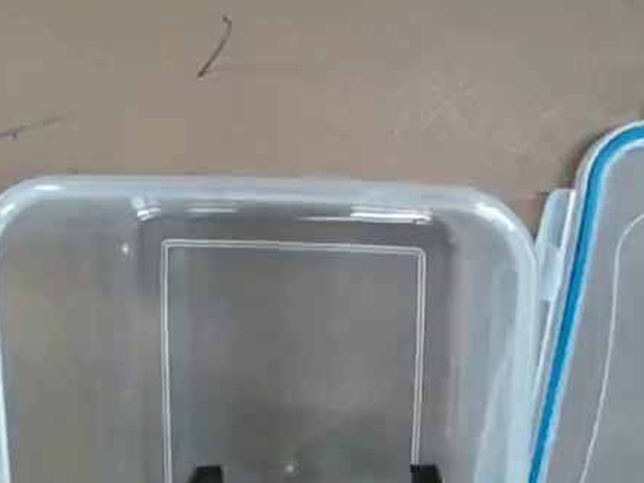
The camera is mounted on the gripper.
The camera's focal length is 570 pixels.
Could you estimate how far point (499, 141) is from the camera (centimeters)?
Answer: 18 cm
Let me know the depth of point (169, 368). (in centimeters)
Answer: 20 cm
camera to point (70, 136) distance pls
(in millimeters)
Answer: 197 mm
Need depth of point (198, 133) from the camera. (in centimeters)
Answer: 19 cm
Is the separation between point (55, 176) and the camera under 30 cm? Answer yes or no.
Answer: Yes
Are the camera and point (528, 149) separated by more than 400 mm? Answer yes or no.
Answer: No
